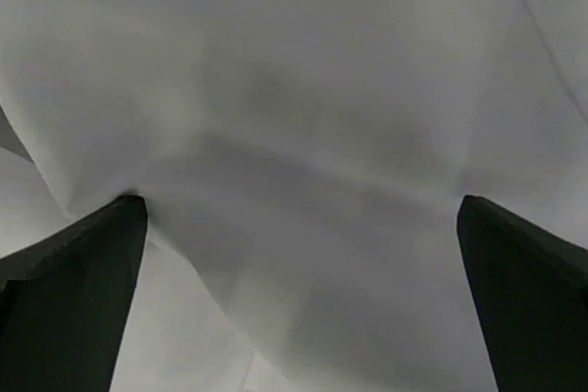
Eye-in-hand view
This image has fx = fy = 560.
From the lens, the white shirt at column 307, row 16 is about fifteen centimetres away.
